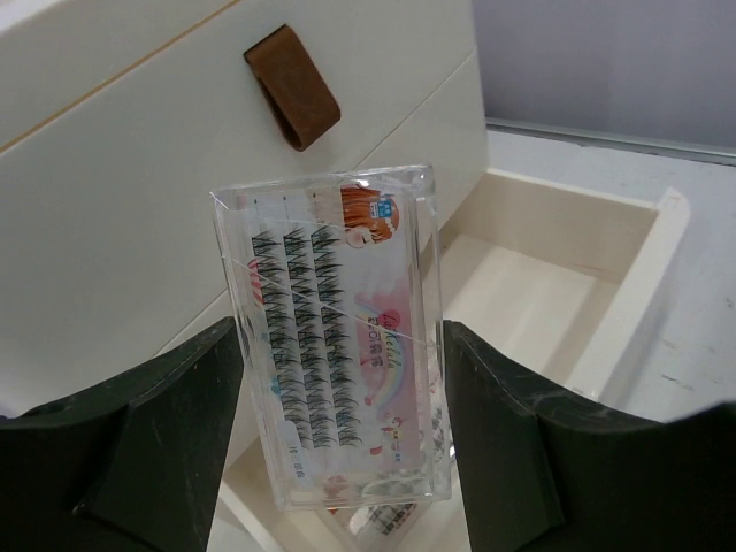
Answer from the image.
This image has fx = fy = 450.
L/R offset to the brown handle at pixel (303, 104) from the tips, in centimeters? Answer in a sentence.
Taken left-right from the claw, the brown handle at pixel (303, 104) is located 1.5 cm left.
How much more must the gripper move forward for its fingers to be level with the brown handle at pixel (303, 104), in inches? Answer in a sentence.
Counting only the direction the gripper points, the brown handle at pixel (303, 104) is ahead of the jaw tips by 2.6 in.
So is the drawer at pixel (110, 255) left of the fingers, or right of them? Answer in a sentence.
To grasp the drawer at pixel (110, 255), the jaws have to slide left.
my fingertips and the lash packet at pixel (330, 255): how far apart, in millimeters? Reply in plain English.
Straight-line range from the fingertips to the lash packet at pixel (330, 255): 36 mm.
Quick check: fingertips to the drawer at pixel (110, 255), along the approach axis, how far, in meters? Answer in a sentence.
Counting only the direction the gripper points, the drawer at pixel (110, 255) is ahead of the jaw tips by 0.008 m.
